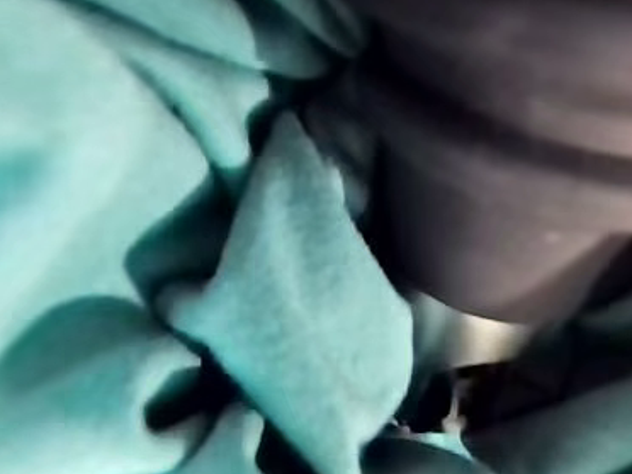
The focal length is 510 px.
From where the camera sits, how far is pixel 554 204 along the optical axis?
0.067 m

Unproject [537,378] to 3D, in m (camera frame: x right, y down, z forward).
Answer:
(0.039, 0.025, 0.095)

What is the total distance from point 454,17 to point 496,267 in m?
0.036

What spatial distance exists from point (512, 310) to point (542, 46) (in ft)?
0.133

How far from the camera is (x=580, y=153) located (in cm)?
6.6

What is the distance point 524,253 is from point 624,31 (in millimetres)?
31

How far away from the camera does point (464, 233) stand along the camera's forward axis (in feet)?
0.244

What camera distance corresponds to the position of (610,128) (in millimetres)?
64

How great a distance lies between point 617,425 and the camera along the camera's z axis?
8.3cm

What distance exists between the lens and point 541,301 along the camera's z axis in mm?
81

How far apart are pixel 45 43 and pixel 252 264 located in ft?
0.104

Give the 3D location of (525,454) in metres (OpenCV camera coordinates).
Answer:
(0.034, 0.035, 0.087)

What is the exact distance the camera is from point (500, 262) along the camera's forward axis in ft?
0.251

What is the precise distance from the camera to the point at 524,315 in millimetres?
82

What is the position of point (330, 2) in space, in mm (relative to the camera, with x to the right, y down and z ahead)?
(2, -30, 65)

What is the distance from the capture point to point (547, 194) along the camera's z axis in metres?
0.067
